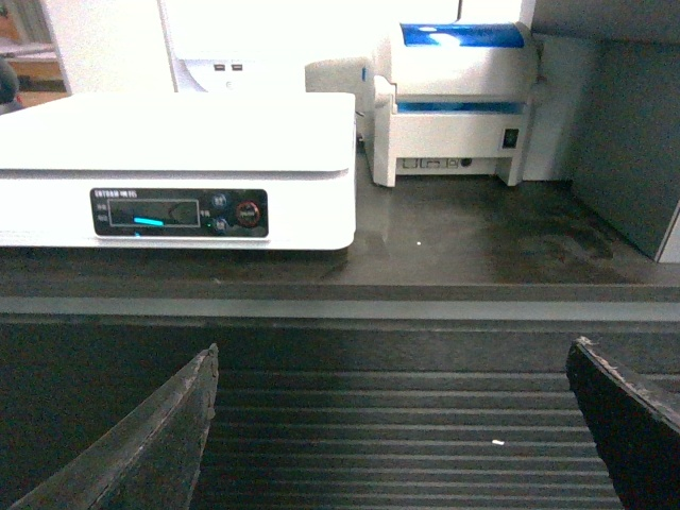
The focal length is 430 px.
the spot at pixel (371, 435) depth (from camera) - 15.4 in
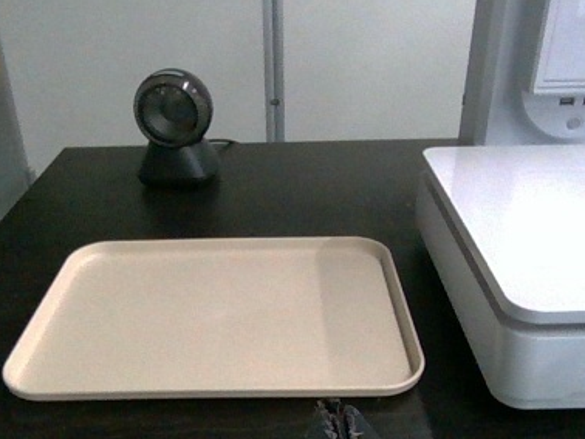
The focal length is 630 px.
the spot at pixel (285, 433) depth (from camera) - 15.6 in
